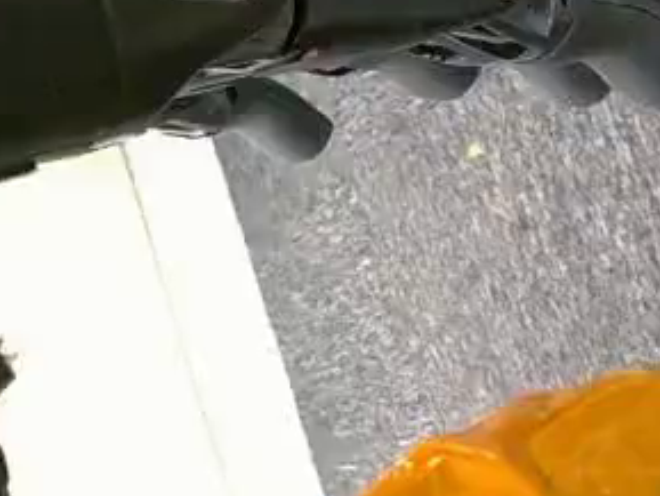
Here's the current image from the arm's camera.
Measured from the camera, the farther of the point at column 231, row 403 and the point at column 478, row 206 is the point at column 231, row 403.
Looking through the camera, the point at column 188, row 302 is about 913 mm away.
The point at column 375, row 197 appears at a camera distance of 786 mm.
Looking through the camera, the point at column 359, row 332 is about 842 mm away.
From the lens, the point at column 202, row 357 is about 904 mm away.
